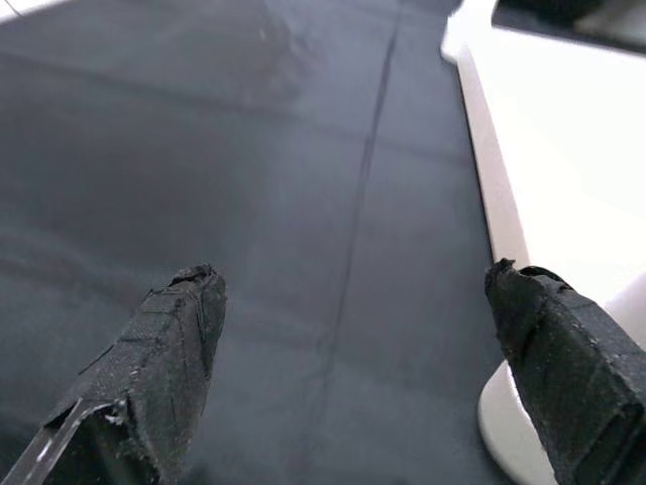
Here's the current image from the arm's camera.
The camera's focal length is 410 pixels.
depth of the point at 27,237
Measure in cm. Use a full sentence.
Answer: The range from the camera to the point at 27,237 is 19.9 cm.
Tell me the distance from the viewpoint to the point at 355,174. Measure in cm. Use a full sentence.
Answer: Seen from the camera, the point at 355,174 lies at a depth of 27.9 cm.
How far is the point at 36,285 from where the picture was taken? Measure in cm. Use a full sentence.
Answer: From where the picture was taken, the point at 36,285 is about 17.9 cm away.
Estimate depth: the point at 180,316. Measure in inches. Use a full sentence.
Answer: The depth of the point at 180,316 is 3.0 in.
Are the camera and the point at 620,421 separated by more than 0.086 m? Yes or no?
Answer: No.
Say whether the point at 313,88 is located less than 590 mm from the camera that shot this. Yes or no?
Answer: Yes.
